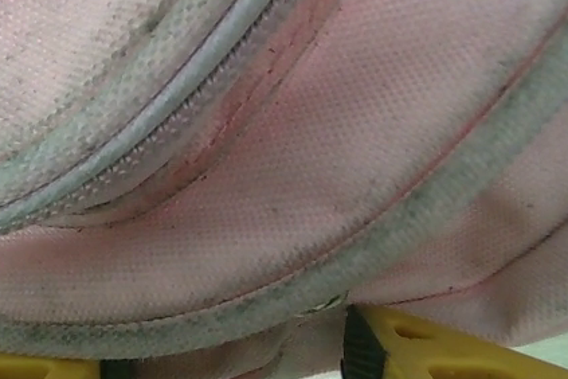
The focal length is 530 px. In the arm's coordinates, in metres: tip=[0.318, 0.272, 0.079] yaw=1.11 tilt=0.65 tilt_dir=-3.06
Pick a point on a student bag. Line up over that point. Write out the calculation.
Student bag: pixel (254, 131)
Spot straight below the gripper: (241, 331)
Gap right in the image ≈ 0.011 m
Gap up in the image ≈ 0.034 m
Image right, in the arm's axes = (cos(yaw), sin(yaw)) = (cos(1.11), sin(1.11)) = (0.445, 0.896)
Image up, in the arm's axes = (-sin(yaw), cos(yaw)) = (-0.896, 0.445)
Move = gap right * image right + gap up * image up = 0.011 * (0.445, 0.896) + 0.034 * (-0.896, 0.445) = (-0.026, 0.025) m
Goal = tip + move = (0.318, 0.272) + (-0.026, 0.025) = (0.292, 0.297) m
Length of the move = sqrt((-0.026)^2 + 0.025^2) = 0.036 m
Lined up before the move (within 0.02 m)? 0.036 >= 0.02, so no
